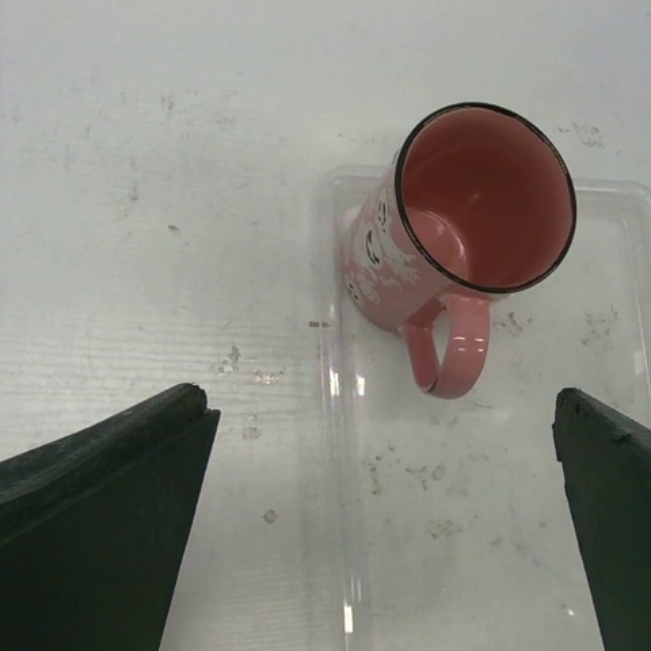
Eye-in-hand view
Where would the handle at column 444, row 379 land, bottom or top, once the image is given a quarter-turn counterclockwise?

top

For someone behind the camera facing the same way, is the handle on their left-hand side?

no

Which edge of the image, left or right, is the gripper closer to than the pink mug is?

left

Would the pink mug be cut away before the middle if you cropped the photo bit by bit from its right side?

yes

